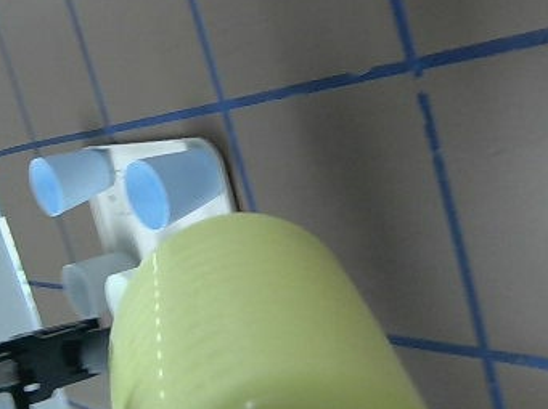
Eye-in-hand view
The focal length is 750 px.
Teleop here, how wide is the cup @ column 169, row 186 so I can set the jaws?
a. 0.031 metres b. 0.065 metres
b

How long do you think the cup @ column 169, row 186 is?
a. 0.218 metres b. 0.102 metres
b

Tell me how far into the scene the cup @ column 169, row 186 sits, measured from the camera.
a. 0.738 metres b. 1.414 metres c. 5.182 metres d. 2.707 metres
a

